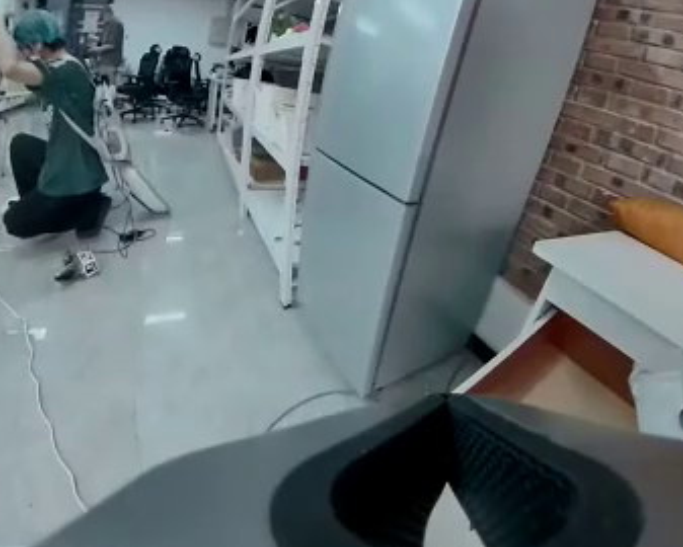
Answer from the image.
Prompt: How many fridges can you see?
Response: There is one fridge.

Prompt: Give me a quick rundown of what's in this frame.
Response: It's an indoor workspace with a shiny pale floor, white shelving and a brick-patterned wall. Someone in a dark green top is crouching on the left, with cables on the floor nearby and black office chairs further back. Dark gripper hardware fills the bottom edge, and a white unit on the right has its drawer pulled open.

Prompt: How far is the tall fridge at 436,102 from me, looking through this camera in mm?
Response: about 488 millimeters

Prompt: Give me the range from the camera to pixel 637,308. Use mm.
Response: about 235 millimeters

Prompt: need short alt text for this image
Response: Wrist-camera view of a lab-like room

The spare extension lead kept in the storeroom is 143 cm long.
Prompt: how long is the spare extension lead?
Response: The spare extension lead is 143 cm long.

